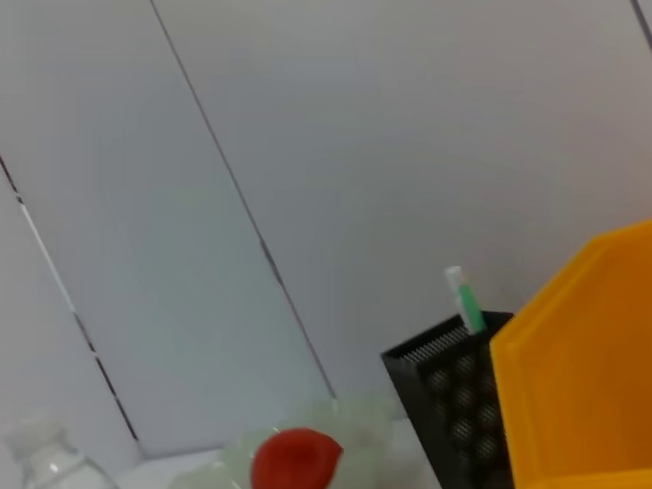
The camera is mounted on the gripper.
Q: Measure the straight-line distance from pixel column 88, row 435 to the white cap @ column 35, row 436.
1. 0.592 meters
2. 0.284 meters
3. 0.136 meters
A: 1. 0.592 meters
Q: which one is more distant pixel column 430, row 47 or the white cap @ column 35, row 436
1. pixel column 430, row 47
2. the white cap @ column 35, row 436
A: 1. pixel column 430, row 47
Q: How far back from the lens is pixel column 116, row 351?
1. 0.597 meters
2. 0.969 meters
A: 2. 0.969 meters
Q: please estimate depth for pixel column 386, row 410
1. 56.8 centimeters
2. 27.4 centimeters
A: 1. 56.8 centimeters
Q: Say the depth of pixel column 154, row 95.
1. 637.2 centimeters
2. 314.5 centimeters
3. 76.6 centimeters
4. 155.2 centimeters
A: 3. 76.6 centimeters
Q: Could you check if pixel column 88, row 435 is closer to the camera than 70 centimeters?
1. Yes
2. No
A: 2. No
